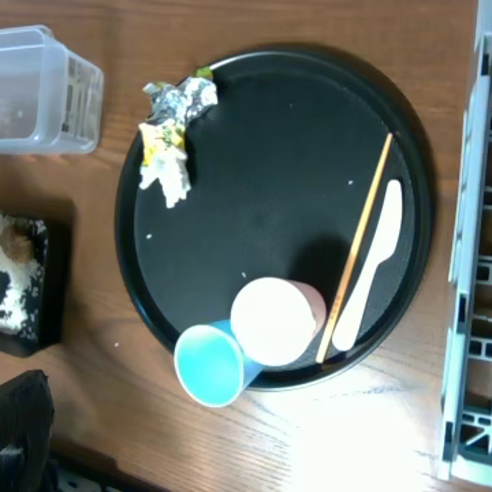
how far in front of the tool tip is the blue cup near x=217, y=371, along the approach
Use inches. Approximately 10.4 in
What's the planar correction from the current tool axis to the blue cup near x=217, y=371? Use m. Left 0.058 m / down 0.216 m
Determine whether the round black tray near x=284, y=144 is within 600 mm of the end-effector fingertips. Yes
